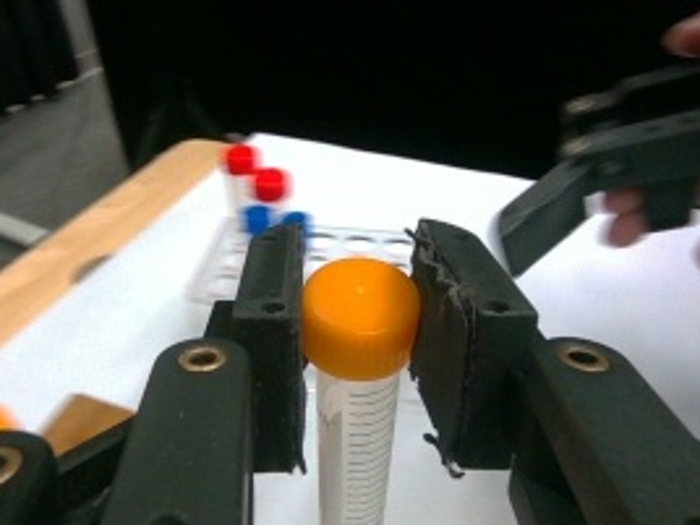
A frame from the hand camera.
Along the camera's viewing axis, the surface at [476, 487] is 11.9 inches out.
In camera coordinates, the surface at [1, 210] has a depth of 64.5 inches.
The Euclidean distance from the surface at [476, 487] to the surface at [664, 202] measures 6.9 inches.
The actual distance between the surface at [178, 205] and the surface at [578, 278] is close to 13.5 inches.
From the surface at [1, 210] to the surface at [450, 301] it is 74.8 inches.
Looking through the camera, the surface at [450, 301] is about 3.3 inches away.
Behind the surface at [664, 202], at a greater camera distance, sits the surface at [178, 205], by 12.5 inches.
